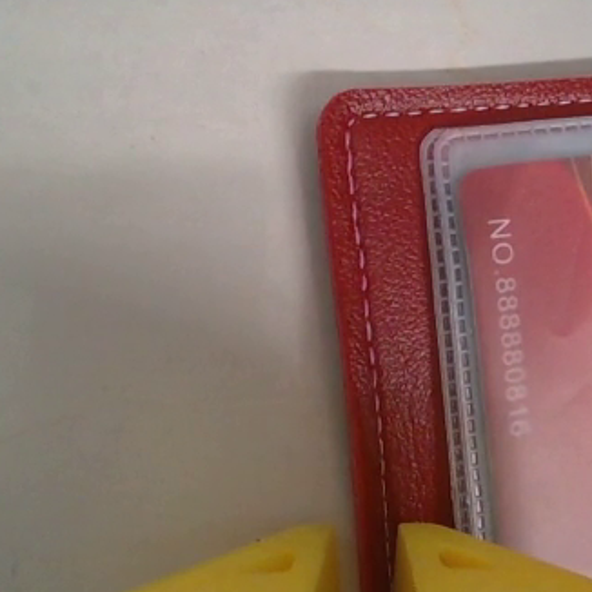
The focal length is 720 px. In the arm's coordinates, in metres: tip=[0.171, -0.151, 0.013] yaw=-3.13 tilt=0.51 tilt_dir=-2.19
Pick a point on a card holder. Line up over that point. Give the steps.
Card holder: pixel (382, 384)
Going straight down, the gripper lands at: (366, 557)
Gap right in the image ~ 0.000 m
Gap up in the image ~ 0.023 m
Image right, in the arm's axes = (cos(yaw), sin(yaw)) = (cos(-3.13), sin(-3.13)) = (-1.000, -0.012)
Image up, in the arm's axes = (-sin(yaw), cos(yaw)) = (0.012, -1.000)
Move = gap right * image right + gap up * image up = 0.000 * (-1.000, -0.012) + 0.023 * (0.012, -1.000) = (0.000, -0.023) m
Target = tip + move = (0.171, -0.151) + (0.000, -0.023) = (0.171, -0.174) m
Distance to move = sqrt(0.000**2 + (-0.023)**2) = 0.023 m
Lined up to begin with (within 0.02 m)? 0.023 >= 0.02, so no
